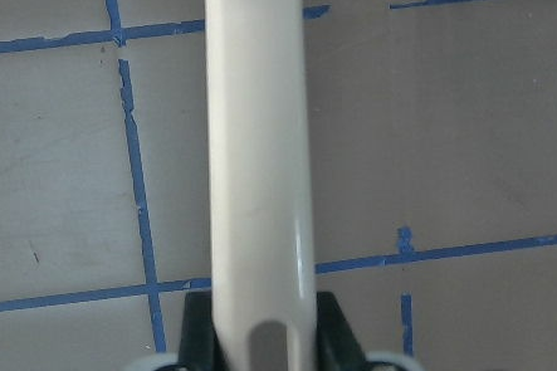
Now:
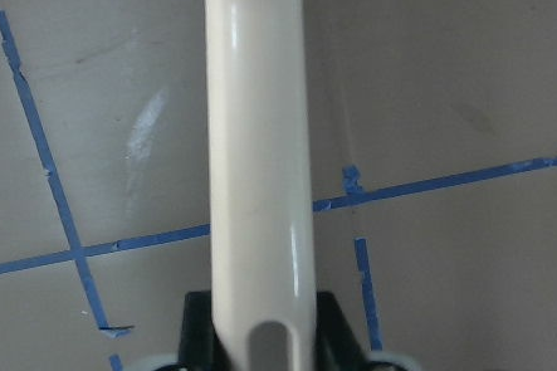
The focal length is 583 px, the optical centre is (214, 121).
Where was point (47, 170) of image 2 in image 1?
[138, 206]
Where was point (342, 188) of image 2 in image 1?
[396, 246]
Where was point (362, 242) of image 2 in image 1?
[408, 297]
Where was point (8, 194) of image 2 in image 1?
[97, 225]
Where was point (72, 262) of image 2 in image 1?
[145, 296]
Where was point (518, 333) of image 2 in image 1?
out of view
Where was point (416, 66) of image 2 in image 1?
[468, 144]
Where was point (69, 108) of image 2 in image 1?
[168, 152]
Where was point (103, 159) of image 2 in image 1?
[190, 200]
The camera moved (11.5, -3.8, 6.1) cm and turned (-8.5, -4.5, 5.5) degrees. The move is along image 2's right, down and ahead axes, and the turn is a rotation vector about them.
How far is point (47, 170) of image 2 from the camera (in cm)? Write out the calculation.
Same point in image 1: (138, 206)
Lens distortion: small
With the camera's turn undone = (138, 206) rotated by (8.5, 4.5, -5.5) degrees = (189, 123)
Parallax in x = 189 − 47 = 142 px
Pixels from centre = 189 − 214 = -25 px
Depth = (focal length × move right − pixels from centre × move ahead) ÷ parallax = (583 × 11.5 − (-25) × 6.1) ÷ 142 = (6704.5 − (-152.5)) ÷ 142 = 6857 ÷ 142 = 48.3 cm
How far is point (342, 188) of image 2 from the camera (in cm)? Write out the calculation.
Same point in image 1: (396, 246)
Lens distortion: small
With the camera's turn undone = (396, 246) rotated by (8.5, 4.5, -5.5) degrees = (451, 140)
Parallax in x = 451 − 342 = 109 px
Pixels from centre = 451 − 214 = 237 px
Depth = (focal length × move right − pixels from centre × move ahead) ÷ parallax = (583 × 11.5 − 237 × 6.1) ÷ 109 = (6704.5 − 1445.7) ÷ 109 = 5258.8 ÷ 109 = 48.2 cm
